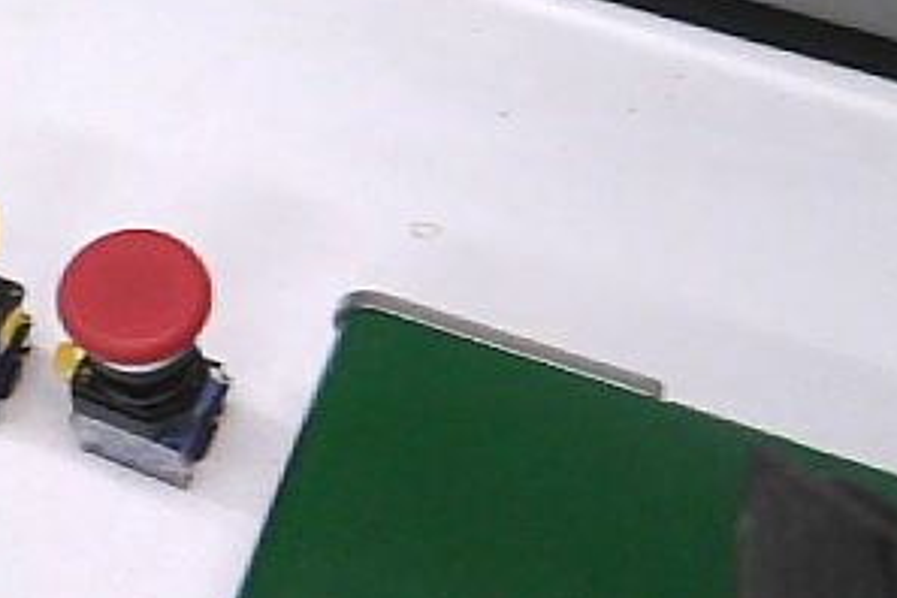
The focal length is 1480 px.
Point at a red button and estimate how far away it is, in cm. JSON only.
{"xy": [137, 294], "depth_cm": 36.4}
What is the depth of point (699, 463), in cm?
34.6
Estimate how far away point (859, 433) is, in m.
0.425
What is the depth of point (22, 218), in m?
0.464
